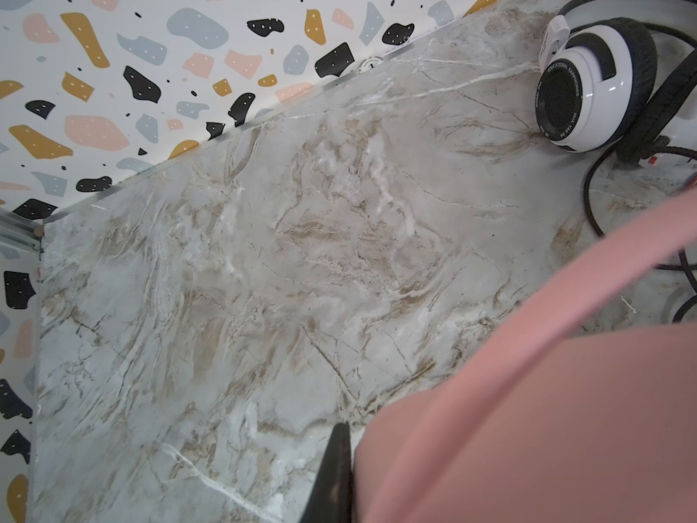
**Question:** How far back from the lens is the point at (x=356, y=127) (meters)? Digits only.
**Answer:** 0.392

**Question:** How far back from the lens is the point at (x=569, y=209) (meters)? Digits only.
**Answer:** 0.291

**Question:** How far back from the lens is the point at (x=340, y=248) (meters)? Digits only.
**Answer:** 0.335

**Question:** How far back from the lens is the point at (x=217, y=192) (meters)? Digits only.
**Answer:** 0.406

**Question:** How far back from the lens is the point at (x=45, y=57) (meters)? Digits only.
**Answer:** 0.341

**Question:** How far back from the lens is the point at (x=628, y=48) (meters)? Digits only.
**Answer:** 0.229

